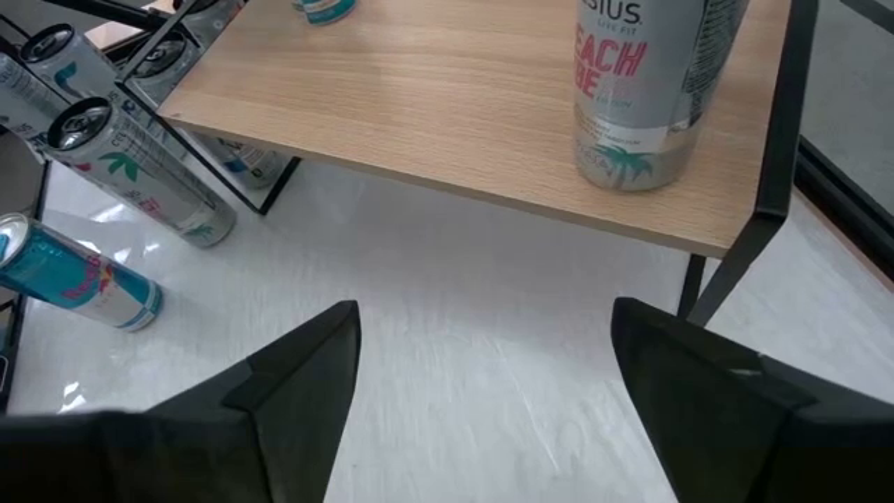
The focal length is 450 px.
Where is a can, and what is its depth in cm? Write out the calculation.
Position in the image: (98, 140)
Edge pixels: (124, 199), (162, 149)
Apparent span = √((162 - 124)² + (199 - 149)²) = 63 px
Real span ≈ 5.2 cm
Depth = focal length × real span / apparent span = 450 × 5.2 / 63 = 37.1 cm
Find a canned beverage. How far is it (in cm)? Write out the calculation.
Position in the image: (53, 271)
Edge pixels: (60, 307), (86, 249)
Apparent span = √((86 - 60)² + (307 - 249)²) = 64 px
Real span ≈ 5.0 cm
Depth = focal length × real span / apparent span = 450 × 5.0 / 64 = 35.2 cm
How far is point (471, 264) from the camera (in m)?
0.392
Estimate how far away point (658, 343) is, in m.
0.087
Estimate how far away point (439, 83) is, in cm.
29.3
